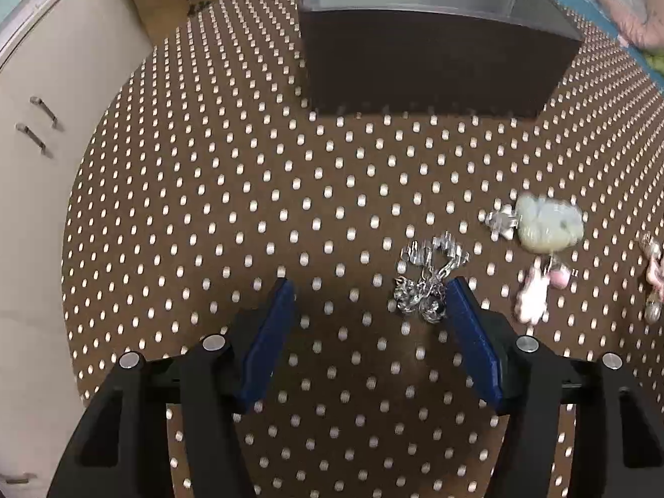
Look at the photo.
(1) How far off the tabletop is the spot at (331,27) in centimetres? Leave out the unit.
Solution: 6.0
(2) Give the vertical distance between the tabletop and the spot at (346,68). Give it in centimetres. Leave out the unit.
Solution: 3.5
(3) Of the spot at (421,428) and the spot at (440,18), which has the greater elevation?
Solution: spot at (440,18)
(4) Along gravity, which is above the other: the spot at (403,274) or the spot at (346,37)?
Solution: spot at (346,37)
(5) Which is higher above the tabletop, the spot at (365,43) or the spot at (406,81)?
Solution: spot at (365,43)
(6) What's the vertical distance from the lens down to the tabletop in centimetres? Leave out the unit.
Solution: 13.4
